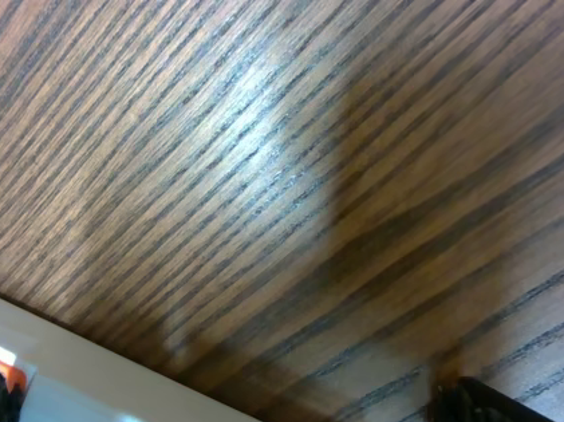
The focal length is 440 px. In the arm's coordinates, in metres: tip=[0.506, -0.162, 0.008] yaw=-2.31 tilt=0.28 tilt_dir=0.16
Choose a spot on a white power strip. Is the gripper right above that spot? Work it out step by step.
White power strip: pixel (110, 414)
Going straight down, the gripper lands at: (249, 367)
Offset right in the picture ≈ -0.028 m
Offset up in the picture ≈ -0.004 m
Picture right, in the arm's axes = (cos(yaw), sin(yaw)) = (cos(-2.31), sin(-2.31)) = (-0.674, -0.739)
Picture up, in the arm's axes = (-sin(yaw), cos(yaw)) = (0.739, -0.674)
Move = offset right * picture right + offset up * picture up = -0.028 * (-0.674, -0.739) + (-0.004) * (0.739, -0.674) = (0.016, 0.023) m
New position = tip + move = (0.506, -0.162) + (0.016, 0.023) = (0.522, -0.139) m
Distance to move = sqrt(0.016^2 + 0.023^2) = 0.028 m
Lined up (within 0.02 m)? 0.028 >= 0.02, so no
